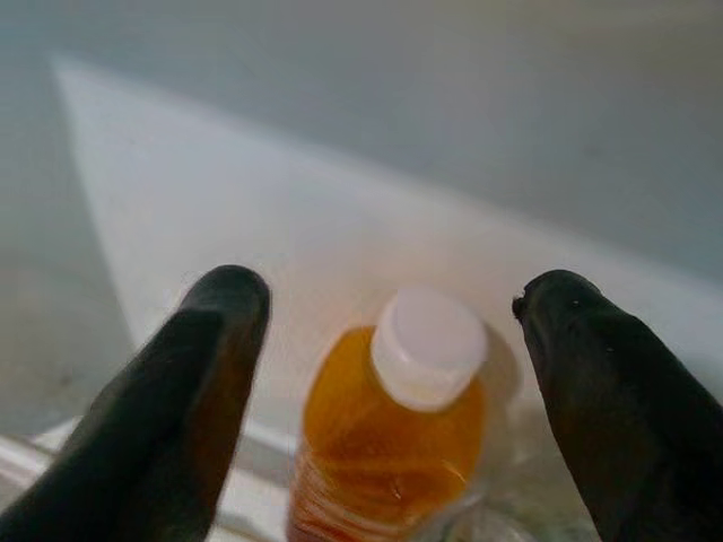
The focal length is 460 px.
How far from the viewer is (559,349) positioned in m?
0.083

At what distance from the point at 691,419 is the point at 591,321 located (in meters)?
0.021

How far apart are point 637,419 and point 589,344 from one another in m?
0.014

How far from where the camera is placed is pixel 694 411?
2.37 inches

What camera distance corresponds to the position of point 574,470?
8.1 cm

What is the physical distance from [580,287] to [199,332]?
7.0 centimetres

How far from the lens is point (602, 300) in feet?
0.271

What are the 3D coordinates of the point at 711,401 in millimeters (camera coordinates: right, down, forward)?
(49, 19, 63)

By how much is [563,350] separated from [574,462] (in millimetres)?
20

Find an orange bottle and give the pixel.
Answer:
[390,434]

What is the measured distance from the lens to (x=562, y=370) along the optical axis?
0.082 metres

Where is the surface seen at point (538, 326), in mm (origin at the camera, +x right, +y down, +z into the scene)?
(37, 12, 94)

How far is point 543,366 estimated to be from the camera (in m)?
0.092

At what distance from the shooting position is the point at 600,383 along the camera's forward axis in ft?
0.230

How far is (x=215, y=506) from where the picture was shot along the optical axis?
0.231 ft
